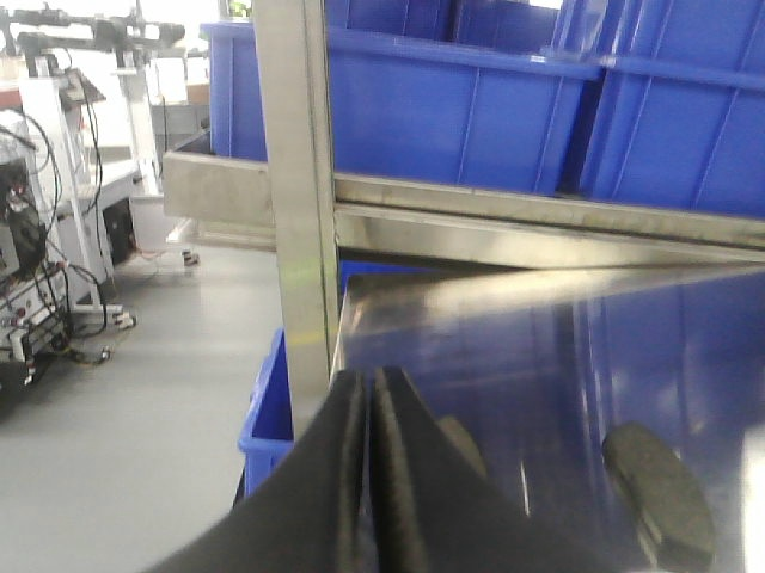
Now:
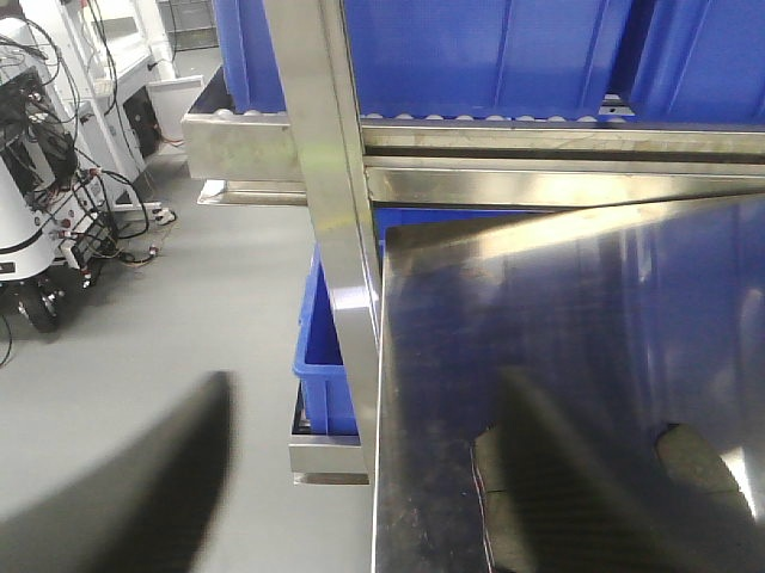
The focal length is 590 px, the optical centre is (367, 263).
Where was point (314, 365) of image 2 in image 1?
[262, 440]
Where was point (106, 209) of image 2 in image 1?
[66, 307]
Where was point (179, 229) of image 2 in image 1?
[137, 335]
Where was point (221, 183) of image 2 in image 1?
[192, 225]
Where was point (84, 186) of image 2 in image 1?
[47, 278]
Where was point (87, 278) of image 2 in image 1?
[31, 373]
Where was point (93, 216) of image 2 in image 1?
[51, 309]
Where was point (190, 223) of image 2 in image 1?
[149, 330]
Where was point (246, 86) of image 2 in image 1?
[230, 146]
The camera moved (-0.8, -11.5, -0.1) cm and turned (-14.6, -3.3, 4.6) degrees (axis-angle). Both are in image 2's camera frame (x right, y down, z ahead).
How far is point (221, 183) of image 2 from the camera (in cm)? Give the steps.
In image 1: (192, 225)
Lens distortion: small
With the camera's turn undone = (192, 225) rotated by (14.6, 3.3, -4.6) degrees = (212, 84)
Shift in y = 84 - 183 = -99 px
Pixels from centre = 84 - 263 = -179 px
Depth = (focal length × move down - pixels from centre × move ahead) / shift = (590 × (-11.5) - (-179) × (-0.1)) / (-99) = (-6785 - 17.9) / (-99) = -6802.9 / (-99) = 68.7 cm
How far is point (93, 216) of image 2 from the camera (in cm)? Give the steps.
In image 1: (51, 309)
Lens distortion: small
With the camera's turn undone = (51, 309) rotated by (14.6, 3.3, -4.6) degrees = (90, 182)
Shift in y = 182 - 216 = -34 px
Pixels from centre = 182 - 263 = -81 px
Depth = (focal length × move down - pixels from centre × move ahead) / shift = (590 × (-11.5) - (-81) × (-0.1)) / (-34) = (-6785 - 8.1) / (-34) = -6793.1 / (-34) = 199.8 cm
